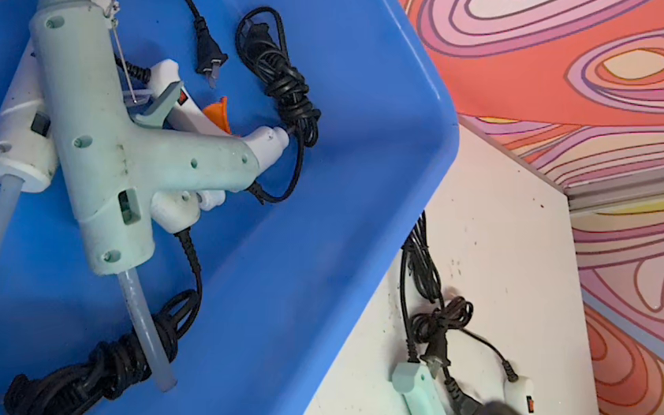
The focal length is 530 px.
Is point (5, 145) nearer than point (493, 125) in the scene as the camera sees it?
Yes

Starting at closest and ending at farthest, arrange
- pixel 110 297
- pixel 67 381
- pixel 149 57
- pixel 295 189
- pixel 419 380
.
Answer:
pixel 67 381 < pixel 110 297 < pixel 149 57 < pixel 295 189 < pixel 419 380

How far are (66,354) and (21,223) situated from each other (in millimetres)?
78

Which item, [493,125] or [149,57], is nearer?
[149,57]

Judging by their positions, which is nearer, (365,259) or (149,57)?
(365,259)

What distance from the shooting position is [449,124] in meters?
0.45

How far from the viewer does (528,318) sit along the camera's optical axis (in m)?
0.75

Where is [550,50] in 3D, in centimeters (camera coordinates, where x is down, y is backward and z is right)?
(-17.2, -66.0, 24.1)

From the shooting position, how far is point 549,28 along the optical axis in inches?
24.65

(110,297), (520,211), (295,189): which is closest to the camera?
(110,297)

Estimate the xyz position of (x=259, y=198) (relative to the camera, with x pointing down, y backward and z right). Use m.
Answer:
(-0.007, -0.406, -0.057)

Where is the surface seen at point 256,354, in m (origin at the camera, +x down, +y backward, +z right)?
(0.074, -0.301, -0.044)

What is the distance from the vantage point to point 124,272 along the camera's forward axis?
0.28 meters

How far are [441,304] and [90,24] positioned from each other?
43.2 centimetres

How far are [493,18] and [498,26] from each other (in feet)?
0.06

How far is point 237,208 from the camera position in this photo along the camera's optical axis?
0.43 meters

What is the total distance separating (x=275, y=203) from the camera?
0.45 metres

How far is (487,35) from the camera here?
0.64 metres

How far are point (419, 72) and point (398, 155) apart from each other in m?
0.06

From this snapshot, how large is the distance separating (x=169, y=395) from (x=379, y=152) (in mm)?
248

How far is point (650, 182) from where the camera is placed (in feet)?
2.97

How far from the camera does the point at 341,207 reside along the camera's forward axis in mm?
405

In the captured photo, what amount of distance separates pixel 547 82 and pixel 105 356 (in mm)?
614
